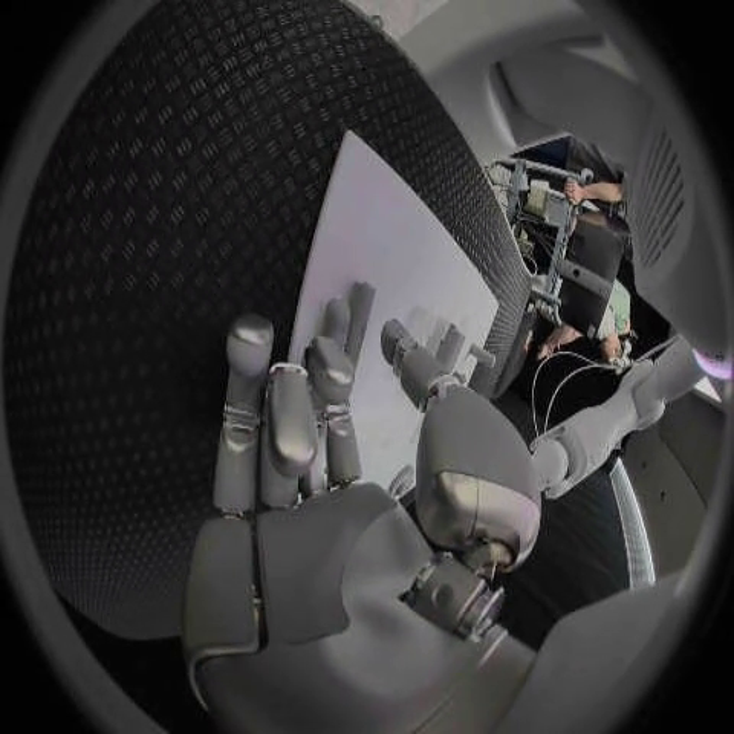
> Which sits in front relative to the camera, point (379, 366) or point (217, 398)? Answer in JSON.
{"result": "point (217, 398)"}
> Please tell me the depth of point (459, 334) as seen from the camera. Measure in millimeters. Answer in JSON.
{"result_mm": 198}
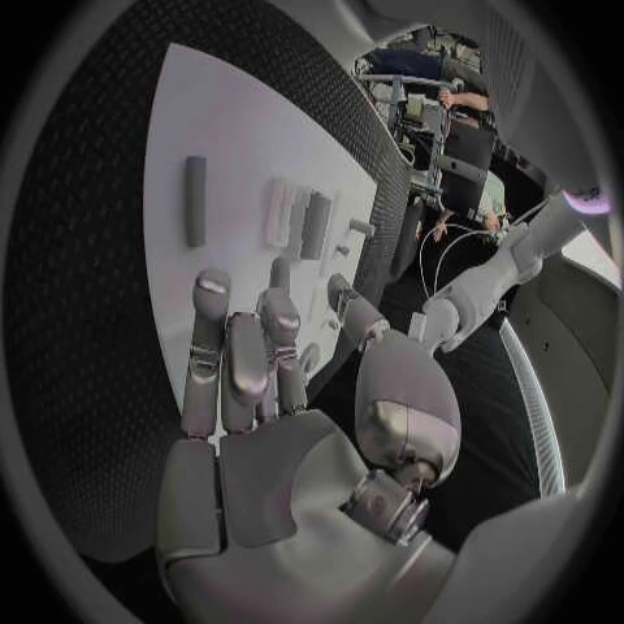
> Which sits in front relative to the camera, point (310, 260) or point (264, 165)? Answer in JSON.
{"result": "point (264, 165)"}
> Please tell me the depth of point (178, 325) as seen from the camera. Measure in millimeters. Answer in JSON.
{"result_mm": 127}
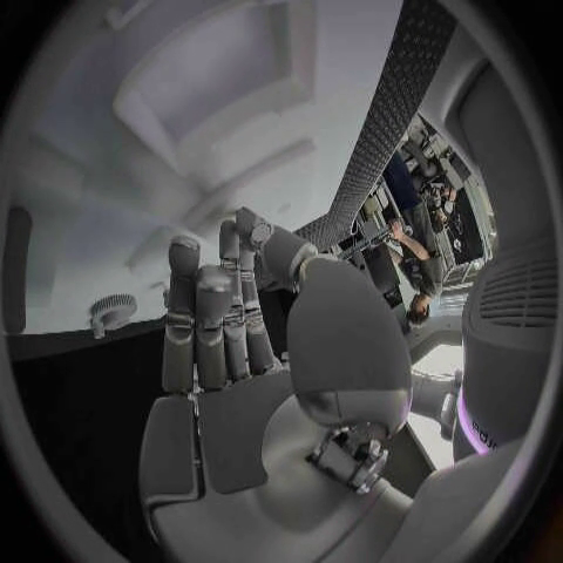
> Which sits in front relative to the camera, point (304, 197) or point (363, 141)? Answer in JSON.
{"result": "point (363, 141)"}
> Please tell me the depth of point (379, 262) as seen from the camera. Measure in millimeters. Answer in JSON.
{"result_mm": 1093}
